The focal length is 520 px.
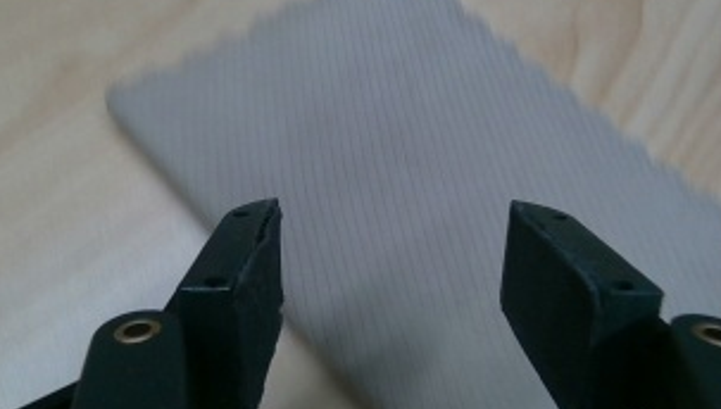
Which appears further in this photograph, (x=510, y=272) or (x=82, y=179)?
(x=82, y=179)

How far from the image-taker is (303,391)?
132mm

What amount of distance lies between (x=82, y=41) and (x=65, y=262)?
8.1cm

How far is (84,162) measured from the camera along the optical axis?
0.15 metres

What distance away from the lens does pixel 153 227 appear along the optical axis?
147 millimetres

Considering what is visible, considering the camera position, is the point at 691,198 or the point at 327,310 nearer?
the point at 327,310

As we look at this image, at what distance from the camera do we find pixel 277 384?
132mm

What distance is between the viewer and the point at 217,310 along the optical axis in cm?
7.2

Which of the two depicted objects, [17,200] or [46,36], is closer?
[17,200]

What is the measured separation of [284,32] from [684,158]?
0.461 ft

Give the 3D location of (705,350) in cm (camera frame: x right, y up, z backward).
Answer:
(4.2, -1.8, -6.4)

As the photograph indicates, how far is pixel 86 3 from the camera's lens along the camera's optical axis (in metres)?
0.18

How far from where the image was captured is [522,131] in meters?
0.17

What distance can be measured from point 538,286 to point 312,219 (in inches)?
3.10

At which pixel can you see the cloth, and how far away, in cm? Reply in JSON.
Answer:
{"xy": [410, 141], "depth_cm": 16.6}

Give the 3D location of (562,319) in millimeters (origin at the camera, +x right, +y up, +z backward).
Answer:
(31, -18, -80)

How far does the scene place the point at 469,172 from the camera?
163 mm

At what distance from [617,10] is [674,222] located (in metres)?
0.09
